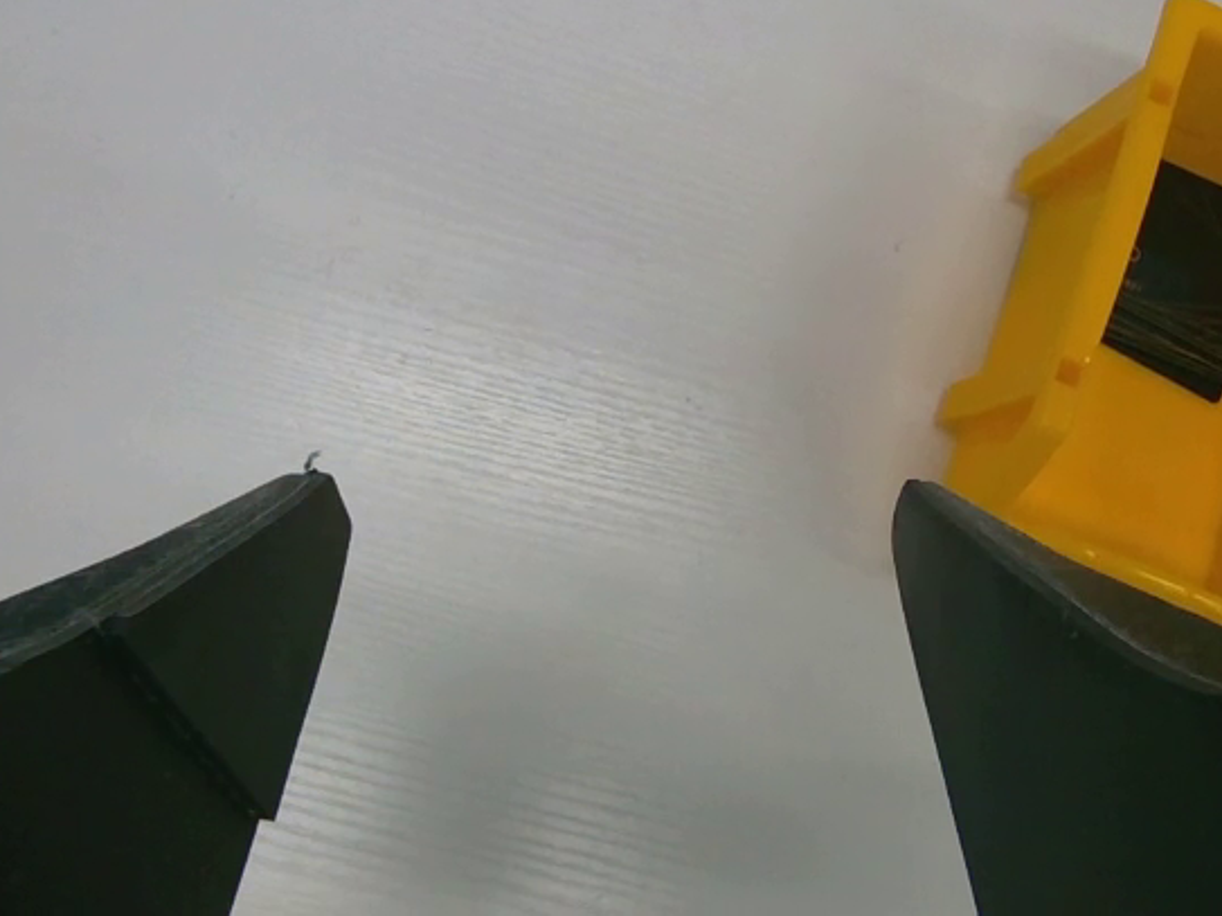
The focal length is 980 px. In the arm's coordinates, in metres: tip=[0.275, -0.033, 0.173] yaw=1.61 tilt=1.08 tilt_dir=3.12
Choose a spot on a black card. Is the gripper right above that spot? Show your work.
Black card: at (1211, 275)
Spot straight below the gripper: (571, 533)
Error right in the image ≈ 0.220 m
Error up in the image ≈ 0.090 m
Image right, in the arm's axes = (cos(yaw), sin(yaw)) = (cos(1.61), sin(1.61)) = (-0.039, 0.999)
Image up, in the arm's axes = (-sin(yaw), cos(yaw)) = (-0.999, -0.039)
Move = error right × image right + error up × image up = 0.220 × (-0.039, 0.999) + 0.090 × (-0.999, -0.039) = (-0.098, 0.216) m
New position = tip + move = (0.275, -0.033) + (-0.098, 0.216) = (0.177, 0.183) m
Distance to move = √((-0.098)² + 0.216²) = 0.237 m
Lined up (within 0.02 m)? 0.237 ≥ 0.02, so no
